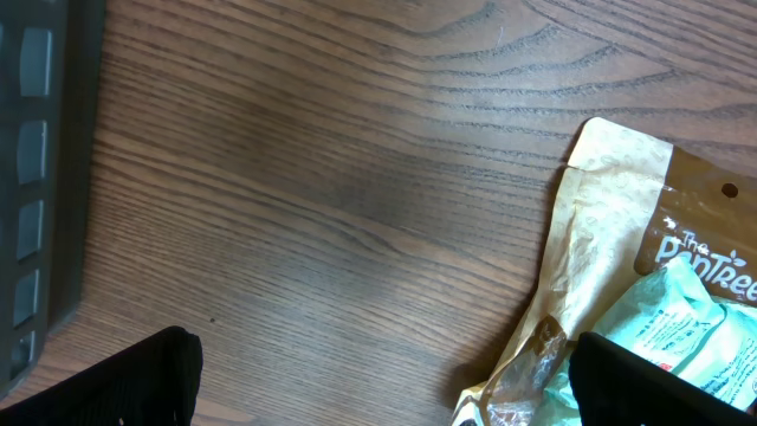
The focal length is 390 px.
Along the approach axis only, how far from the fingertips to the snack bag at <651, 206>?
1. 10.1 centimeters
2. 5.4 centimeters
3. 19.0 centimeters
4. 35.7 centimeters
1.
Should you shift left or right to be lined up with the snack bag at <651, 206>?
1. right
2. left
1.
